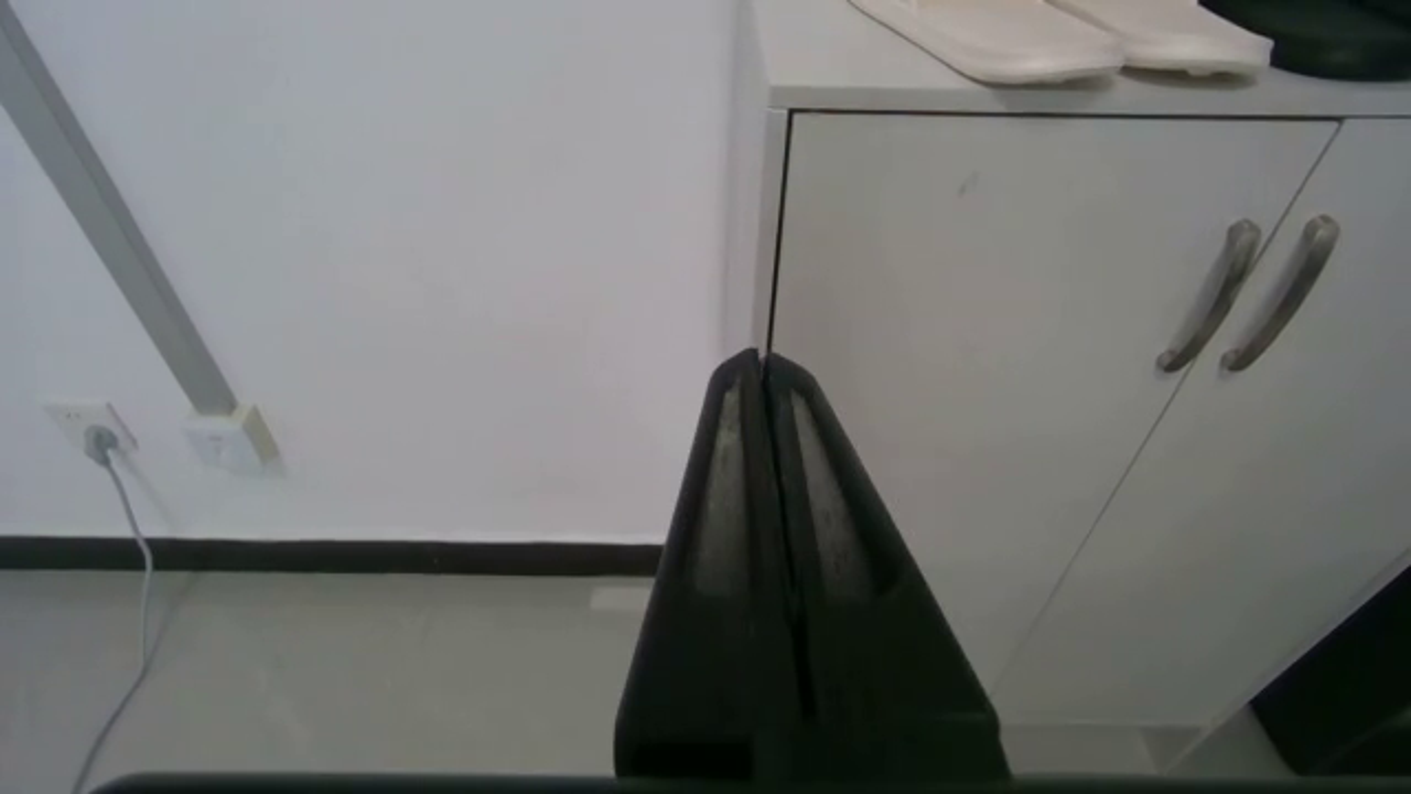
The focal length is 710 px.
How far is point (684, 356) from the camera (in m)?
0.755
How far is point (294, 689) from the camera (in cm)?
87.9
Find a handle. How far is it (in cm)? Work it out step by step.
Pixel: (1319, 232)
Opposite edges: (1236, 372), (1332, 219)
Size in the image = sqrt((1332 - 1236)^2 + (372 - 219)^2) = 181 px
Actual size ≈ 9.4 cm
Depth = focal length * actual size / size in the image = 710 * 9.4 / 181 = 36.9 cm
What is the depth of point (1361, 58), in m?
0.323
